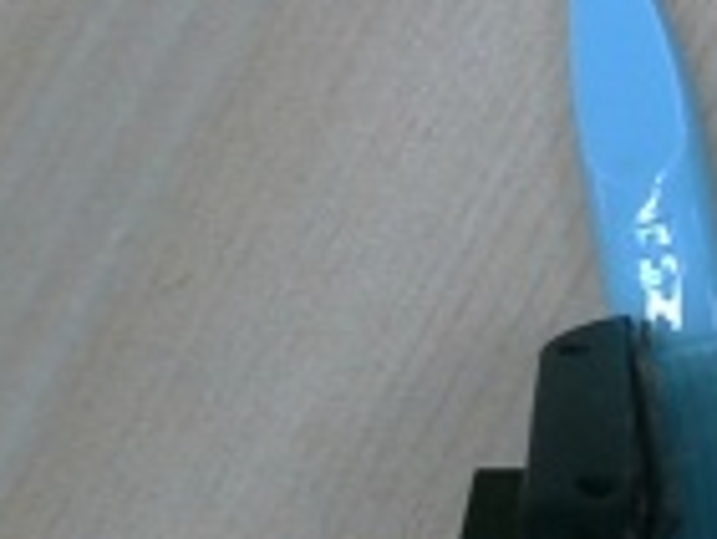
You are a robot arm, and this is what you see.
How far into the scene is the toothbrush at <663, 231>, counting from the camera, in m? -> 0.100 m
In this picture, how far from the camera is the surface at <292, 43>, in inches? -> 4.9 in
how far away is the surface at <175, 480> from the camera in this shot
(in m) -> 0.125 m
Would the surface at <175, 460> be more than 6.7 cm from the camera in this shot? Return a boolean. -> true
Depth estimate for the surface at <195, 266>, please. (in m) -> 0.125 m
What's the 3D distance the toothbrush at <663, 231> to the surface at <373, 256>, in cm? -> 3.3 cm
